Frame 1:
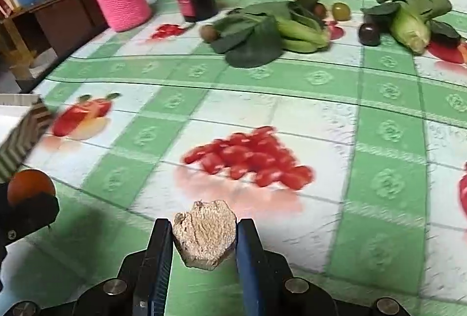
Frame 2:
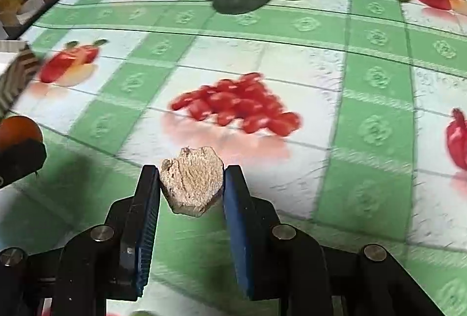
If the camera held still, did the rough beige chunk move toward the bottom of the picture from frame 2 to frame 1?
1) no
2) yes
2) yes
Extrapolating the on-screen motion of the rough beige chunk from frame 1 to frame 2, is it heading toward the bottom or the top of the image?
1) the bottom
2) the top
2) the top
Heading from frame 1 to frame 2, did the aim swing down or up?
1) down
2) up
1) down
